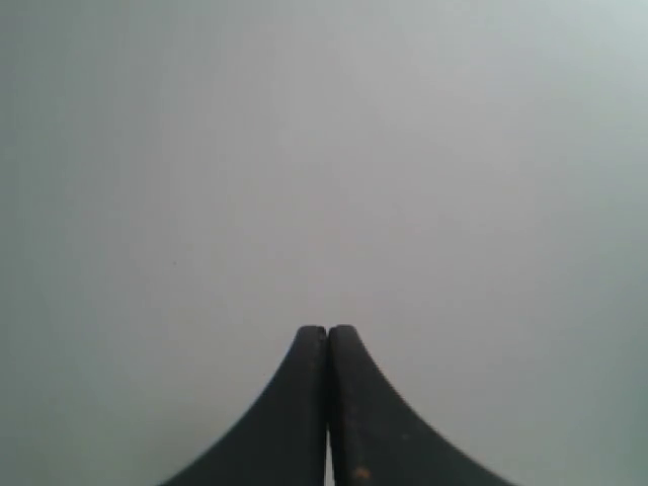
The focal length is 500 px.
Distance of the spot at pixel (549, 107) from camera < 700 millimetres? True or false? True.
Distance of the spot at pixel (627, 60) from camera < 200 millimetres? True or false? False.
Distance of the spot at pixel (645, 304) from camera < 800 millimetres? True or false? True.
